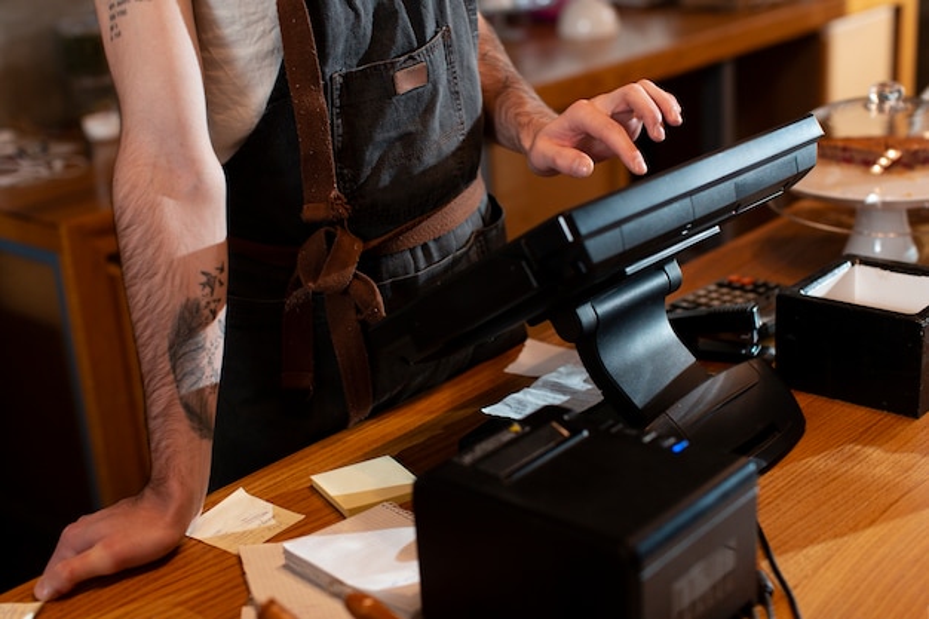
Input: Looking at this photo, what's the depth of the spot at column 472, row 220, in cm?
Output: about 209.0 cm
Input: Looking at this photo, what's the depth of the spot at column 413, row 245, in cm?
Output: about 200.6 cm
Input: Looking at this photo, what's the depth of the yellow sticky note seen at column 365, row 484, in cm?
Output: about 170.3 cm
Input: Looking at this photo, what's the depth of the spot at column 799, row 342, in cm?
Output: about 185.7 cm
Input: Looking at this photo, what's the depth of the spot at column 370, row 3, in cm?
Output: about 192.3 cm
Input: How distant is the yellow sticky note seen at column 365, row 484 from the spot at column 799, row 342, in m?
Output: about 0.468 m
